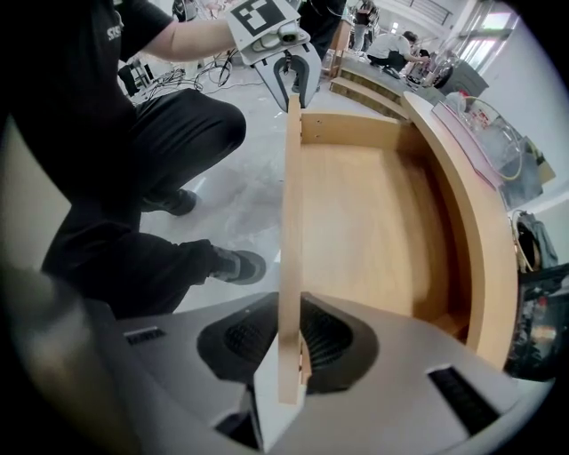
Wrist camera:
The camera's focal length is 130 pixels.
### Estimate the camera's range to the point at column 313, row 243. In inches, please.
approx. 6.3 in

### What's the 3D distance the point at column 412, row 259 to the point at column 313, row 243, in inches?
approx. 5.8 in

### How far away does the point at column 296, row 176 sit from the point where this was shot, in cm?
approx. 12.5 cm

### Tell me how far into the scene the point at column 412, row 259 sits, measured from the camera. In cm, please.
approx. 14.8 cm

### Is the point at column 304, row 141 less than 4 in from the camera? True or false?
false

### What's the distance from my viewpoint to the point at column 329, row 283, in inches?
approx. 5.9 in

